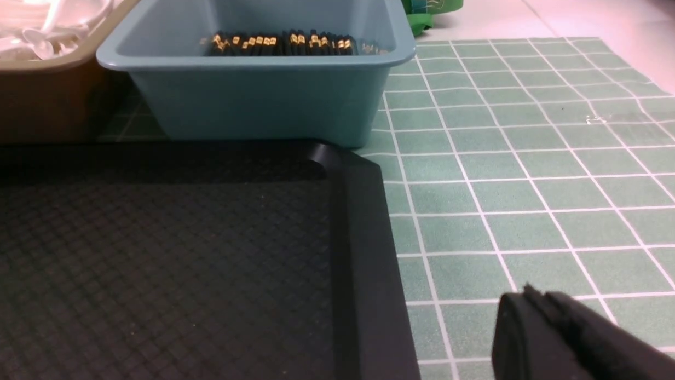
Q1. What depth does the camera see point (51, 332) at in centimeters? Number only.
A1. 26.9

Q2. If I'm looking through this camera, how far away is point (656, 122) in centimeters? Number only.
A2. 43.3

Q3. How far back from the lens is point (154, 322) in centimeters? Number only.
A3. 27.3

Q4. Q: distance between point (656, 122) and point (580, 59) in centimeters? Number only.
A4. 13.5

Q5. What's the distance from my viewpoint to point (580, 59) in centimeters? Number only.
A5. 53.9

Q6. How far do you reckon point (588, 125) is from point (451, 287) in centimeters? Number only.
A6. 23.7

